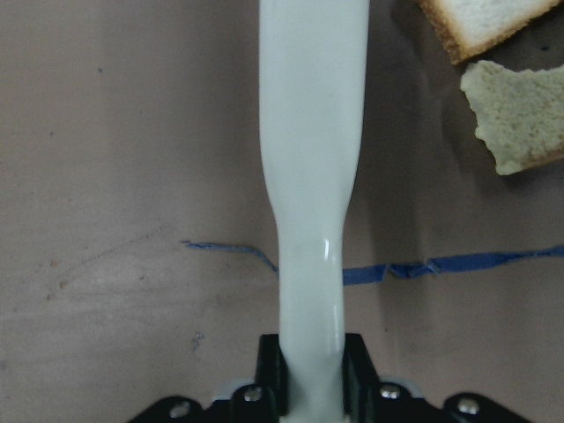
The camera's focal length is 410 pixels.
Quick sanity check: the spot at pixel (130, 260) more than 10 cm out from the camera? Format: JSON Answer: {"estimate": true}
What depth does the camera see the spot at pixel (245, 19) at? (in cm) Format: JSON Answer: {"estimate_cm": 24.3}
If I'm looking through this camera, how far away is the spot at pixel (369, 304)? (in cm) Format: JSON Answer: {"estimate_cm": 25.0}
